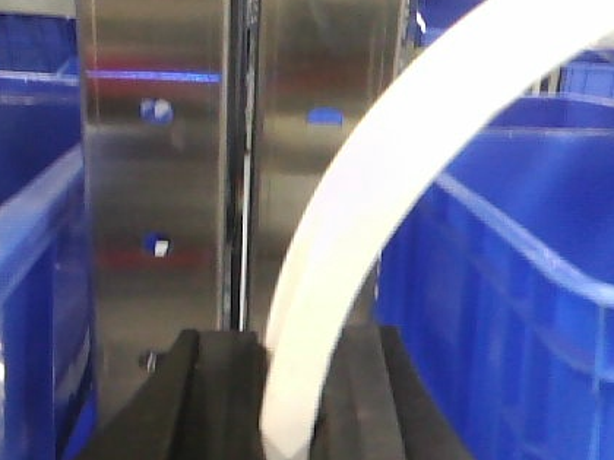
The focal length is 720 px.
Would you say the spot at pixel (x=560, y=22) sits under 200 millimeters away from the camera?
yes
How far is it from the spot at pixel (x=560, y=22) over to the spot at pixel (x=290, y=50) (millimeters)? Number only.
157
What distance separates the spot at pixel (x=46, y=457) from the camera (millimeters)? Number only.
338
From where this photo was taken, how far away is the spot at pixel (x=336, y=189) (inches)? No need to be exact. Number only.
4
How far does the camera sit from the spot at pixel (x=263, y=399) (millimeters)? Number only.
99
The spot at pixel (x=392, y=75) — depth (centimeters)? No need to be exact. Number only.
25
